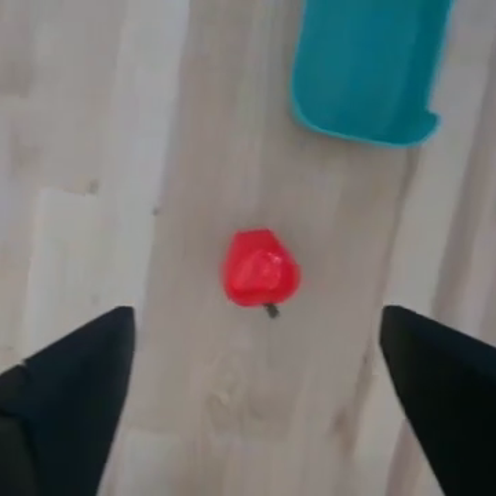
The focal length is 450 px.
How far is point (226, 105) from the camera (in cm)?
33.6
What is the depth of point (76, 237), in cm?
34.4
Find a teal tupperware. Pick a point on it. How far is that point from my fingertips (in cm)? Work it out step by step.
Where the fingertips would meet: at (262, 330), depth ≈ 11.0 cm
Teal tupperware: at (372, 40), depth ≈ 33.1 cm
Forward = object depth − fingertip depth = 33.1 − 11.0 = 22.1 cm
Right of the fingertips ≈ 10.3 cm
Down from the fingertips ≈ -17.7 cm
Distance = √(forward² + right² + down²) = √(22.1² + 10.3² + (-17.7)²) = 30.1 cm
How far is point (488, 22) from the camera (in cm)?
33.5
